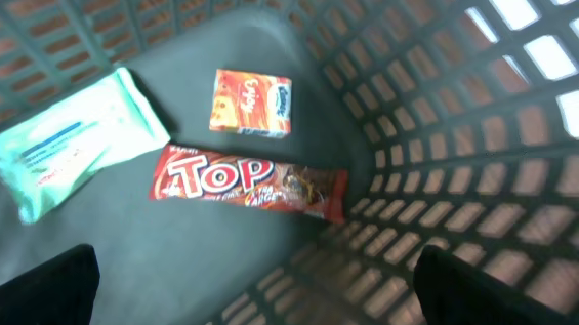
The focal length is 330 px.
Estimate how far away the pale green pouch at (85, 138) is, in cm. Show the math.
Physical size: about 12.4 cm
Edges: (5, 183), (148, 105)
Size in the image = sqrt((148 - 5)^2 + (183 - 105)^2) = 163 px
Distance = focal length * physical size / size in the image = 330 * 12.4 / 163 = 25.1 cm
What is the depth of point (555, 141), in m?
0.184
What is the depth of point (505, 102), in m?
0.204
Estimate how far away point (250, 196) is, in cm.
30.2
